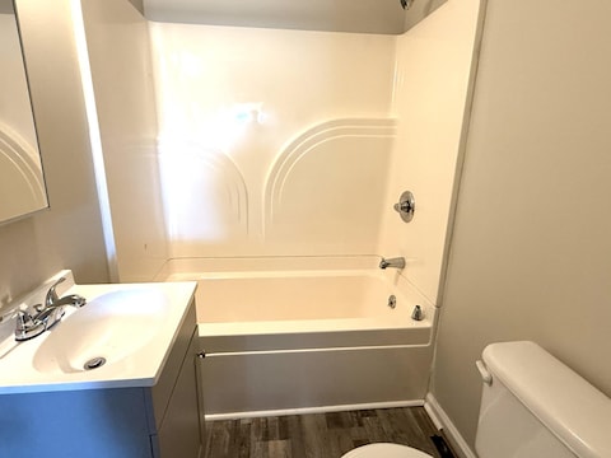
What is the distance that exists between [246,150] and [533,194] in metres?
1.57

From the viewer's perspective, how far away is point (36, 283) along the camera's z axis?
103cm

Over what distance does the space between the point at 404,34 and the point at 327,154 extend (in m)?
0.84

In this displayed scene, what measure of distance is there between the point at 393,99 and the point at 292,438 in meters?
2.02

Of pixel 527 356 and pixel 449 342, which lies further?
pixel 449 342

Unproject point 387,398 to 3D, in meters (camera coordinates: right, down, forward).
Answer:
(0.43, 0.90, 1.75)

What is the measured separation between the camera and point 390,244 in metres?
2.21

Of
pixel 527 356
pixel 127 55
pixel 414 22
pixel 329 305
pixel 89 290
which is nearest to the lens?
pixel 527 356

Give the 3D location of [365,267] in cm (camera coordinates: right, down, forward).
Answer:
(44, 28, 241)

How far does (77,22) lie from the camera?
119 centimetres

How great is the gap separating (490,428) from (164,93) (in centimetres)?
220

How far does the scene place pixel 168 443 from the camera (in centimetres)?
87

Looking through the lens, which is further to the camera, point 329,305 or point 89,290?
point 329,305

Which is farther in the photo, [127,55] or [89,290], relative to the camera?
[127,55]

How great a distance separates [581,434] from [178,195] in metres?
2.08

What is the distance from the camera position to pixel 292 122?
2.10 meters

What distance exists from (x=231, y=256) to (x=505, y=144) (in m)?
1.71

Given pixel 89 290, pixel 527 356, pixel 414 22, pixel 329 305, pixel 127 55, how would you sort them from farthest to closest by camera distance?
pixel 329 305 → pixel 414 22 → pixel 127 55 → pixel 89 290 → pixel 527 356

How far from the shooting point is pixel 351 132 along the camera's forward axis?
2.15 m

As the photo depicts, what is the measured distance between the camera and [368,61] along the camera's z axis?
2.07 m

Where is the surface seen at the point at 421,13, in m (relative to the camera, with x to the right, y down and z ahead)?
(0.64, -1.18, 1.82)

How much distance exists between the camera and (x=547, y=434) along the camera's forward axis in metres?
0.78

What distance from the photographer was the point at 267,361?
5.20ft
